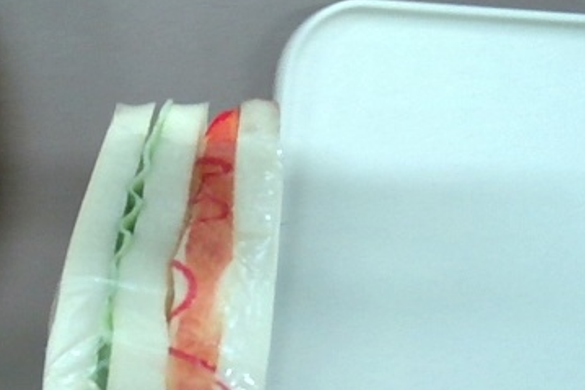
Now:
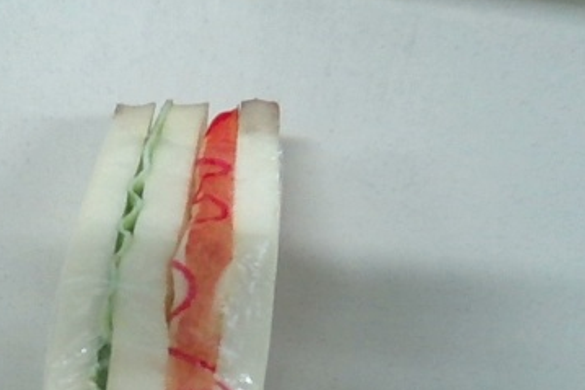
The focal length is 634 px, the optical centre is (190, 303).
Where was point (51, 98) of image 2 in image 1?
[518, 133]
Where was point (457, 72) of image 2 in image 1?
out of view
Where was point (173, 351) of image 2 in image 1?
moved
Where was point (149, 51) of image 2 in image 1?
out of view
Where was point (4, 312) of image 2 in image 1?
[458, 281]
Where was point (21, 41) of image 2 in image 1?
[503, 94]
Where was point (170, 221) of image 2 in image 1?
moved
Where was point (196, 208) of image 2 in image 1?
moved
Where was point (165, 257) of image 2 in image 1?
moved
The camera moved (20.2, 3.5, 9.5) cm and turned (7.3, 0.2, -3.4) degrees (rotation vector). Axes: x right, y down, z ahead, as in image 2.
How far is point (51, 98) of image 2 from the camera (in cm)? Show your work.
Match in image 1: (518, 133)
Lens distortion: small
Corrected for the turn = (518, 133) rotated by (-7.3, -0.2, 3.4) degrees = (514, 236)
Parallax in x = 514 - 51 = 463 px
Pixels from centre = 514 - 190 = 324 px
Depth = (focal length × move right - pixels from centre × move ahead) / parallax = (634 × 20.2 - 324 × 9.5) / 463 = (12806.8 - 3078) / 463 = 9728.8 / 463 = 21.0 cm
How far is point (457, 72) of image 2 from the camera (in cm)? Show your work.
Match in image 1: out of view, so can't triangulate
Estimated depth ≈ 20.2 cm
